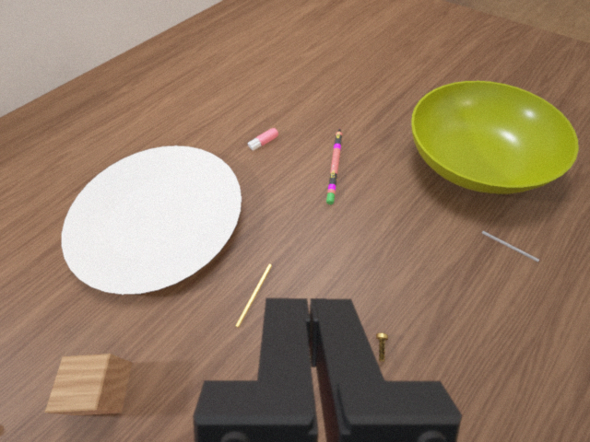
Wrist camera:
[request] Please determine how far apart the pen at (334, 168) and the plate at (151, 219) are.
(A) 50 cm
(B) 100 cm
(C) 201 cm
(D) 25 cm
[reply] (D)
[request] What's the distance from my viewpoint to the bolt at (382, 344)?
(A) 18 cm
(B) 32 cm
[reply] (B)
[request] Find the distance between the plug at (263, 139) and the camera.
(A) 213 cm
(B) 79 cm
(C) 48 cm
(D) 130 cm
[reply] (C)
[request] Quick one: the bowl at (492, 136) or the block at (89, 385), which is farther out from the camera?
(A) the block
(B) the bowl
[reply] (B)
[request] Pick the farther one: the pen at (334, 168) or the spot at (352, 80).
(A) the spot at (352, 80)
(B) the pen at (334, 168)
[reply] (A)
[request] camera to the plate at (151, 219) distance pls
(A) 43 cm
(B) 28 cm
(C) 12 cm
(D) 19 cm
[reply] (A)
